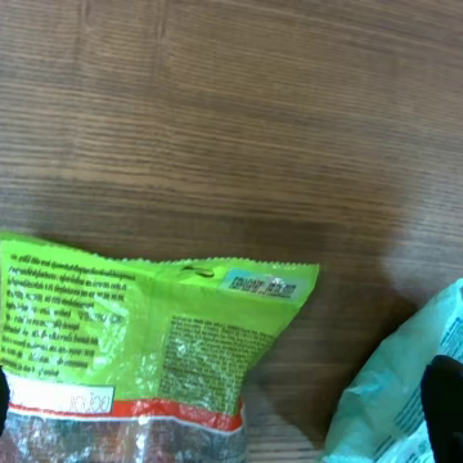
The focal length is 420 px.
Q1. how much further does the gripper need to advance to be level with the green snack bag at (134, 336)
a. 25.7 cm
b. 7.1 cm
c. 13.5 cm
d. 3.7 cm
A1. b. 7.1 cm

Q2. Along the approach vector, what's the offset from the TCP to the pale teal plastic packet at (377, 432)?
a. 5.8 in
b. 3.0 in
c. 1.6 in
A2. b. 3.0 in

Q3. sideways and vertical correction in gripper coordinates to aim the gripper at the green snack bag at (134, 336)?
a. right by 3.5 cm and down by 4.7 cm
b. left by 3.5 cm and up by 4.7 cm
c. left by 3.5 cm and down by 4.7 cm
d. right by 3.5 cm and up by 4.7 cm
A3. c. left by 3.5 cm and down by 4.7 cm

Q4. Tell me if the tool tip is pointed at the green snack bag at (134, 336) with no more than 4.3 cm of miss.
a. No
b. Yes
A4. a. No

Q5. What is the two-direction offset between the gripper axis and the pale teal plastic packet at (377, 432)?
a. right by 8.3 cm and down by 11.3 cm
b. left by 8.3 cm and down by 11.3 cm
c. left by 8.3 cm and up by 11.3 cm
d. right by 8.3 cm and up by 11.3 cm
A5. a. right by 8.3 cm and down by 11.3 cm

